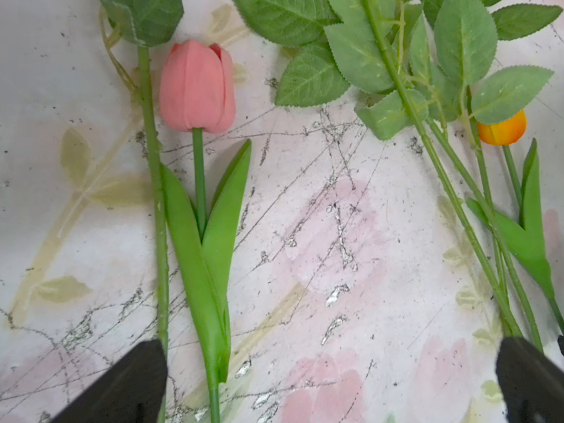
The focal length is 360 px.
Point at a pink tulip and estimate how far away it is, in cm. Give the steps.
Pixel: (195, 91)
Edge pixels: (197, 41), (197, 127)
Span in pixels = 127 - 41 = 86 px
Physical span ~ 3.9 cm
Distance from the camera = focal length * physical span / span in pixels = 360 * 3.9 / 86 = 16.3 cm
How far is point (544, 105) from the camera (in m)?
0.320
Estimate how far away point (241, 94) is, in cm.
20.9
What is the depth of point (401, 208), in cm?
25.1
